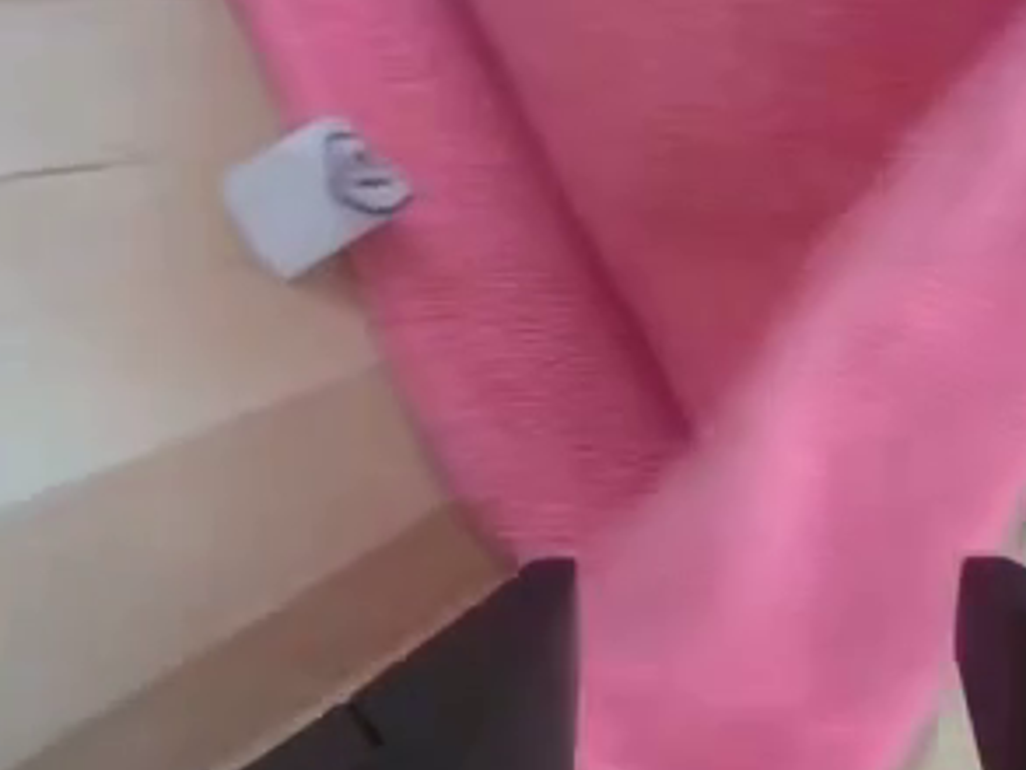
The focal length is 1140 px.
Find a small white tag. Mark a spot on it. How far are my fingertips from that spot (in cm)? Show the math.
Where the fingertips would meet: at (778, 593), depth ~ 10.9 cm
Small white tag: at (313, 190), depth ~ 18.7 cm
Forward = object depth - fingertip depth = 18.7 - 10.9 = 7.8 cm
Right of the fingertips ~ -6.9 cm
Down from the fingertips ~ -5.3 cm
Straight-line distance = sqrt(forward**2 + right**2 + down**2) = sqrt(7.8**2 + (-6.9)**2 + (-5.3)**2) = 11.7 cm
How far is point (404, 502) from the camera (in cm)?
18.7
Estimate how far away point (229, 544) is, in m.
0.164
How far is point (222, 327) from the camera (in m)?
0.177
